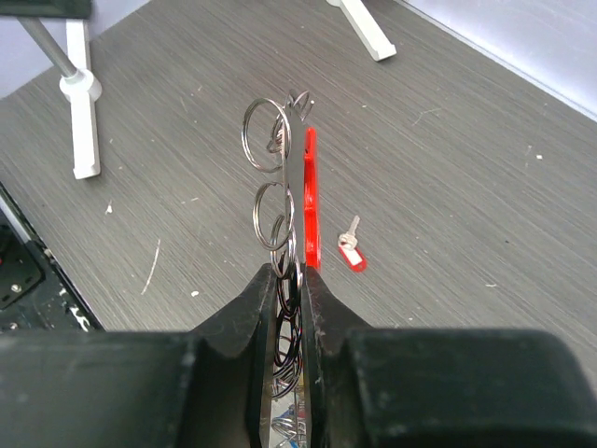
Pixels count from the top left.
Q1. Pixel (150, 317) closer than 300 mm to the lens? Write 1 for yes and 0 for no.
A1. 0

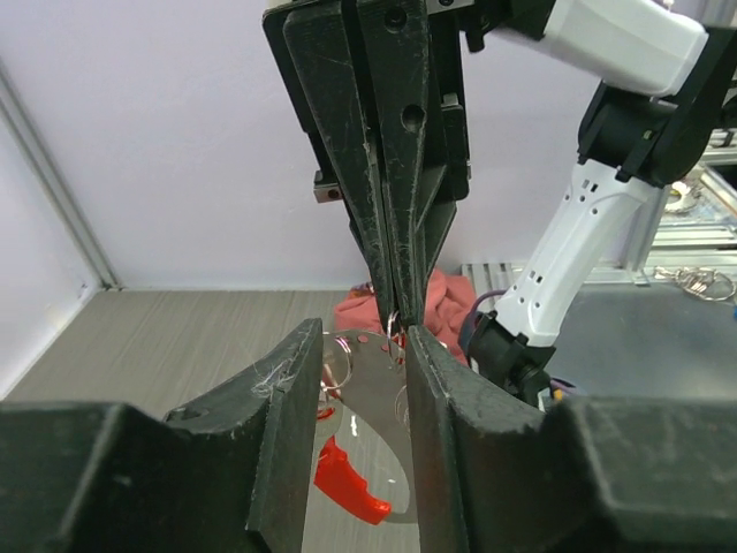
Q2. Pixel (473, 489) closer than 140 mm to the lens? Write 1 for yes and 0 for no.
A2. 1

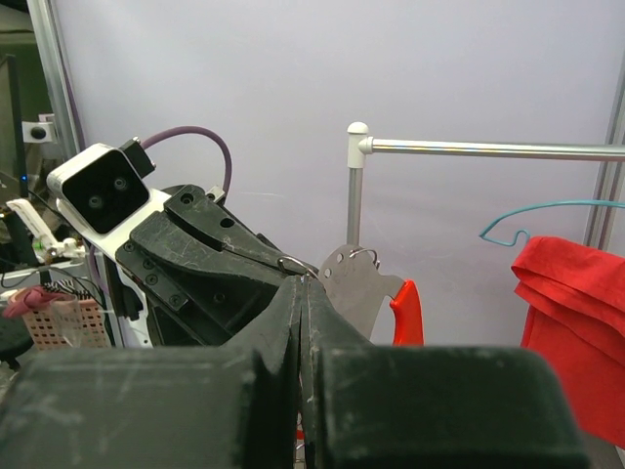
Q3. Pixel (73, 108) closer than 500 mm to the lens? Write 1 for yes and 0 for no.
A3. 0

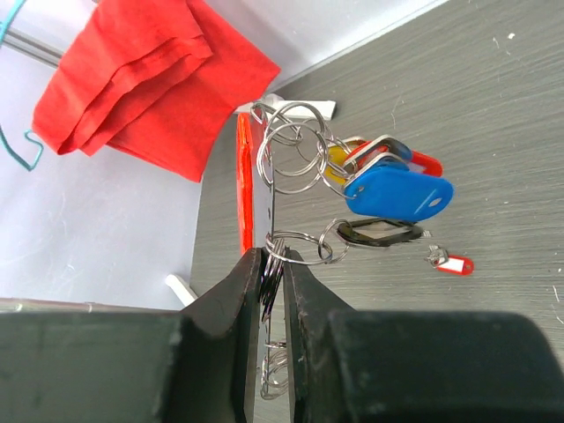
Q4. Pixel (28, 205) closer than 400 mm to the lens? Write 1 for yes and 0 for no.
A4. 0

